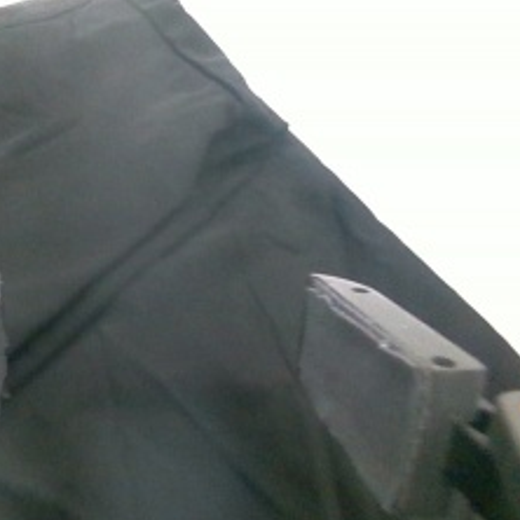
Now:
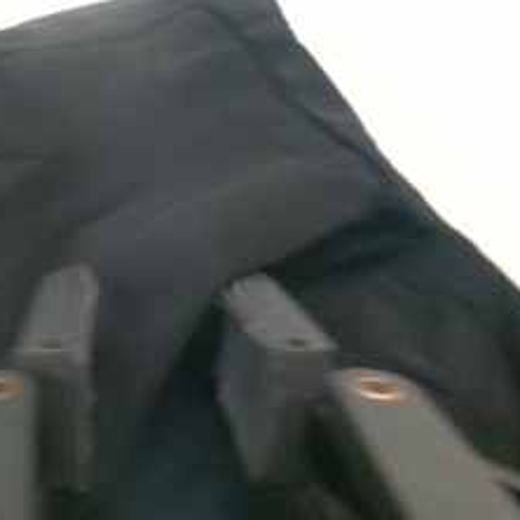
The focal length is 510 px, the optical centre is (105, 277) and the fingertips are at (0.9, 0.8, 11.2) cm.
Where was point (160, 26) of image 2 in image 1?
[79, 8]
